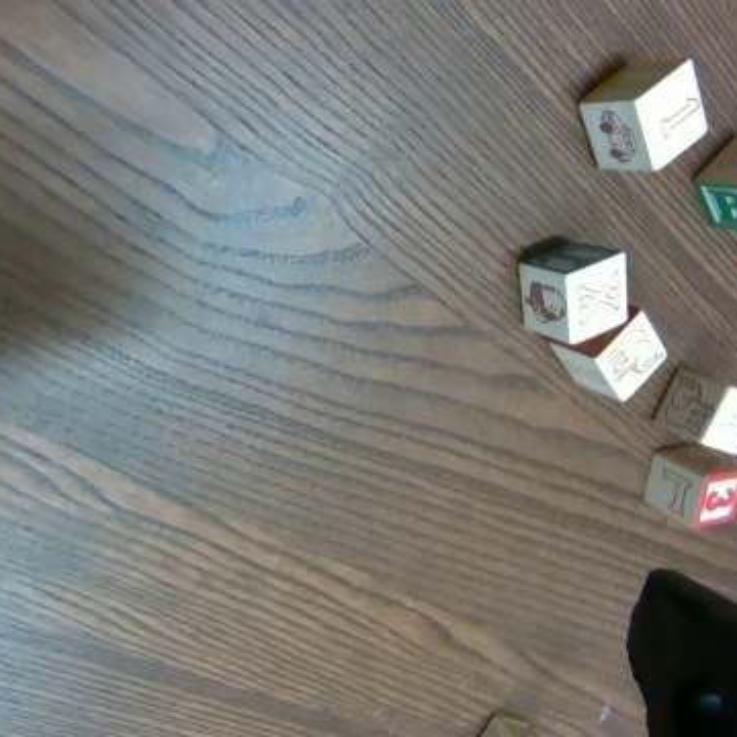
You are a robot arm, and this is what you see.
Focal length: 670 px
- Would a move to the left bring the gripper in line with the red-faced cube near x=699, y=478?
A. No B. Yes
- A. No
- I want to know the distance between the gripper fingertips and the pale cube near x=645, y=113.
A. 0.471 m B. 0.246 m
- B. 0.246 m
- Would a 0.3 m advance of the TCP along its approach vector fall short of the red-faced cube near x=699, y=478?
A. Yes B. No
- B. No
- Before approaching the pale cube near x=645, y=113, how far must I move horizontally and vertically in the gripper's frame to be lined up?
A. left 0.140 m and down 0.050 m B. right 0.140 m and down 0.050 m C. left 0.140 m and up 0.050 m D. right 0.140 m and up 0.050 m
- D. right 0.140 m and up 0.050 m
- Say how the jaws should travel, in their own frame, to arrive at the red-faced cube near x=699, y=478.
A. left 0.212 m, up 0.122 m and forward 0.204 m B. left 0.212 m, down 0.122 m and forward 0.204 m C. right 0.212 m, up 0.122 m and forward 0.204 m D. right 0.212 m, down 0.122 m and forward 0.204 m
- D. right 0.212 m, down 0.122 m and forward 0.204 m
